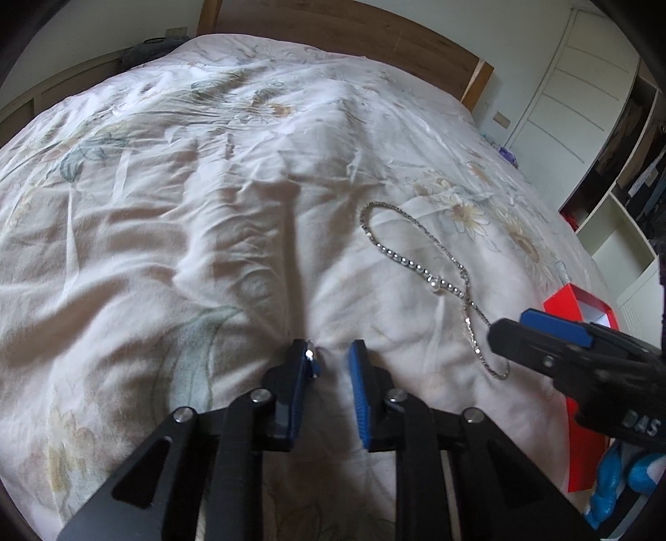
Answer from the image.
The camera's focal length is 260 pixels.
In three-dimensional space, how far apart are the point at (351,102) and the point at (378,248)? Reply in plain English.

Straight-line distance, the point at (351,102) to the point at (378,248): 13.1 inches.

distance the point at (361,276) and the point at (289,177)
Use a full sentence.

The 3D distance between the point at (361,276) and the point at (289,177) comes to 2.9 inches.

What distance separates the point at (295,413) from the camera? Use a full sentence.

Relative to the camera, the point at (295,413) sits at a depth of 2.9 inches.

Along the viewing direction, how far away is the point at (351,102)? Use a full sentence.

Seen from the camera, the point at (351,102) lies at a depth of 13.6 inches.

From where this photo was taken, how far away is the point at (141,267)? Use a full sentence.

From where the picture was taken, the point at (141,267) is about 3.5 inches away.

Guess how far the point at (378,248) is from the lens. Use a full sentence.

The point at (378,248) appears at a camera distance of 6.2 inches.

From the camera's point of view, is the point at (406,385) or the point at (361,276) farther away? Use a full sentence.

For the point at (361,276) versus the point at (406,385), the deeper object is the point at (361,276).

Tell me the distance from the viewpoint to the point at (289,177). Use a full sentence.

From the viewpoint of this photo, the point at (289,177) is 5.7 inches away.

